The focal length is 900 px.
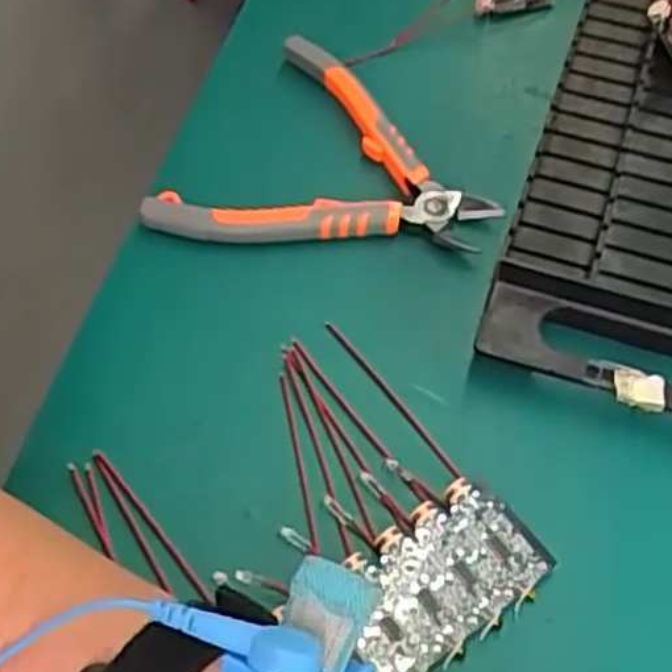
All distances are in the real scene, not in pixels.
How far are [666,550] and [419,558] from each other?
9.0 centimetres

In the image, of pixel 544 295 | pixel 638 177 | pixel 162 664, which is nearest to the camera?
pixel 162 664

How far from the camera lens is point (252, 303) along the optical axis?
38.2 centimetres

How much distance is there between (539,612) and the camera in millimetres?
314

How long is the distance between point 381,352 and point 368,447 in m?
0.043

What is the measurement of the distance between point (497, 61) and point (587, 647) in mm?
287

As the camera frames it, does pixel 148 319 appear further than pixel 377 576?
Yes

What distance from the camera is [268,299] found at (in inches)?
15.04

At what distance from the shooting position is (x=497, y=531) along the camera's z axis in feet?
1.049

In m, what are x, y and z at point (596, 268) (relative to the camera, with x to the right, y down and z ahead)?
(0.110, -0.029, 0.383)

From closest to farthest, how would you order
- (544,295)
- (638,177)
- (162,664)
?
(162,664)
(544,295)
(638,177)

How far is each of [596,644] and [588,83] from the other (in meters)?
0.267

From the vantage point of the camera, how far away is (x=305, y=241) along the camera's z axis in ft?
1.304

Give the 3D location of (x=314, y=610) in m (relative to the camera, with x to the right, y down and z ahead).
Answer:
(-0.005, 0.062, 0.208)

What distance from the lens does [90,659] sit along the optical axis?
0.724 ft

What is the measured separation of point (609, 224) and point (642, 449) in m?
0.107

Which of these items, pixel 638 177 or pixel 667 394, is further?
pixel 638 177

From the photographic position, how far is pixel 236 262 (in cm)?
39.6

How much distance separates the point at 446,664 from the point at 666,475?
0.108m

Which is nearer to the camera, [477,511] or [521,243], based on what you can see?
[477,511]

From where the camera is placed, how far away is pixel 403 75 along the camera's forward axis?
0.462 metres

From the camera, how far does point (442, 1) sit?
456 millimetres

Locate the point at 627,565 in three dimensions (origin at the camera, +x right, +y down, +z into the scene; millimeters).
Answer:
(104, 82, 326)
